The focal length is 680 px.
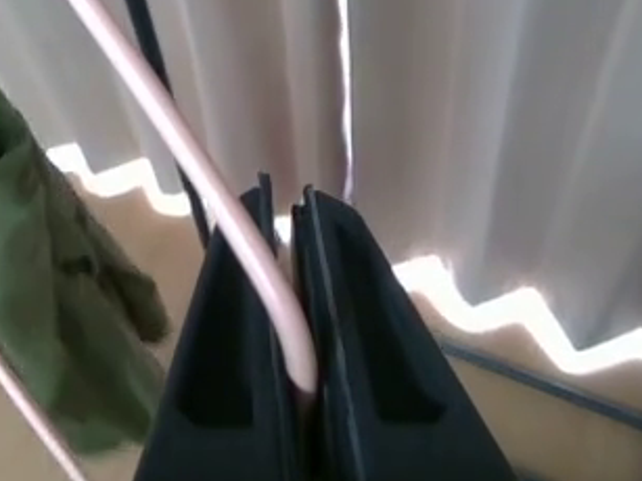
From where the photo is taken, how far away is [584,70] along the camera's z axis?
77.7cm

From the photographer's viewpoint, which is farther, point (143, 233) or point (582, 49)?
point (143, 233)

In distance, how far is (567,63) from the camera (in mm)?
767

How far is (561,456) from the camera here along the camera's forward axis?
1.106 m

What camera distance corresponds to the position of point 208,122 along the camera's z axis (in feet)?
3.535

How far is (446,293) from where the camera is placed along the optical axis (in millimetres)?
1232

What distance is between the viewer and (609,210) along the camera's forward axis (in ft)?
2.939

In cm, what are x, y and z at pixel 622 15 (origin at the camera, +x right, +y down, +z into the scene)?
(29.7, -22.4, 71.9)

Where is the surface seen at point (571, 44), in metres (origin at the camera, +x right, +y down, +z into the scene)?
(0.260, -0.205, 0.749)

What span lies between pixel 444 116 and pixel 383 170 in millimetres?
141

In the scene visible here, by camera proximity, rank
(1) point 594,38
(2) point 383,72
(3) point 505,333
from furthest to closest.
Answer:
(3) point 505,333
(2) point 383,72
(1) point 594,38

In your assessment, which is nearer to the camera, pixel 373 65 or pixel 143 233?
pixel 373 65

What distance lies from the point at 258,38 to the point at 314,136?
0.159 meters

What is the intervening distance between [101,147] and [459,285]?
0.765m

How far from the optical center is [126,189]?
1462 mm

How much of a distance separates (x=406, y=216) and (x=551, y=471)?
1.474 feet

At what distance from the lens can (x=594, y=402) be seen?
1.142 m

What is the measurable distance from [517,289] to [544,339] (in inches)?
4.04

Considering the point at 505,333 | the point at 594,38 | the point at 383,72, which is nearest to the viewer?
the point at 594,38

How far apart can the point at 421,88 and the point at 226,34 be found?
27.6cm

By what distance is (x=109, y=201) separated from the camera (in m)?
1.455

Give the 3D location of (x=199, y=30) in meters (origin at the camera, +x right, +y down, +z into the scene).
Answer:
(-0.166, -0.287, 0.920)
